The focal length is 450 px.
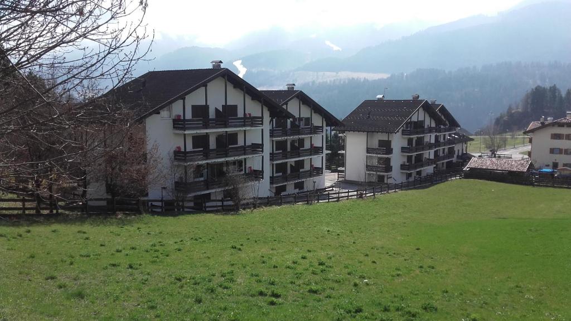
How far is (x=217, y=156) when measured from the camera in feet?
114

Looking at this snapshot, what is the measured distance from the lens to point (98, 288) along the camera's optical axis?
1352 cm

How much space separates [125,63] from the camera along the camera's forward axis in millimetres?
7535

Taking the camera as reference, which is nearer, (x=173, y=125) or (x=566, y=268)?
(x=566, y=268)

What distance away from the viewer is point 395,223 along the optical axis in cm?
3086

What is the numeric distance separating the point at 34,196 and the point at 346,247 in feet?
51.9

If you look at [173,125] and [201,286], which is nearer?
[201,286]

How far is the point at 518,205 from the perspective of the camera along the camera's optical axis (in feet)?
142

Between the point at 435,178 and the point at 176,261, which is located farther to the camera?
the point at 435,178

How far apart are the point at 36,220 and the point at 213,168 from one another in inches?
561

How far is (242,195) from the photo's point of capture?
34.8 meters

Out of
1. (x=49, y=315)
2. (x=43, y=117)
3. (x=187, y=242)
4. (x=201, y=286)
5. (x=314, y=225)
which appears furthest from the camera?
(x=314, y=225)

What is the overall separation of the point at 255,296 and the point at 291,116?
28.7 m

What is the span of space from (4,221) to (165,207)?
32.8 ft

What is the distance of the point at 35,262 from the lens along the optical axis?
15648mm

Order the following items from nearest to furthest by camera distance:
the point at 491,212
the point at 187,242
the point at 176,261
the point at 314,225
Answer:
the point at 176,261 → the point at 187,242 → the point at 314,225 → the point at 491,212

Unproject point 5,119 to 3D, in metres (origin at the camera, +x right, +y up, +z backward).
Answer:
(-4.54, 0.67, -7.36)

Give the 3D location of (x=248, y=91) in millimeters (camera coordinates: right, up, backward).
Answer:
(-3102, 5808, -37938)

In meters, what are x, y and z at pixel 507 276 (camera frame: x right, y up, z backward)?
(9.09, -4.73, -18.55)

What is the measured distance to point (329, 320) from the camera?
40.8ft

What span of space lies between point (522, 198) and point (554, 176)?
36.8 ft

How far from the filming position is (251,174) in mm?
37438

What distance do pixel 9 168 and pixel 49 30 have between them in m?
2.71
